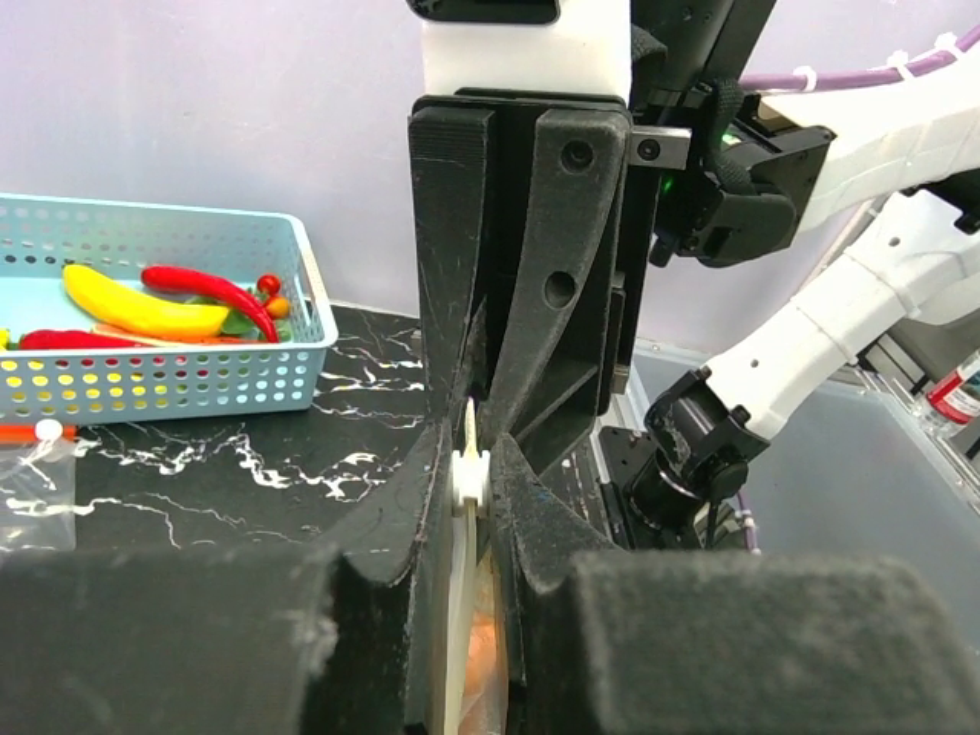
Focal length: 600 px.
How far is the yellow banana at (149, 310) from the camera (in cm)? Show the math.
Real span ≈ 14.1 cm
Endpoints: (66, 287), (219, 331)
Apparent span = √((219 - 66)² + (331 - 287)²) = 159 px
Depth = focal length × real span / apparent span = 600 × 14.1 / 159 = 53.2 cm
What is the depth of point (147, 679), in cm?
2.9
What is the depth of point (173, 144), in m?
0.59
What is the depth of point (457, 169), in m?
0.16
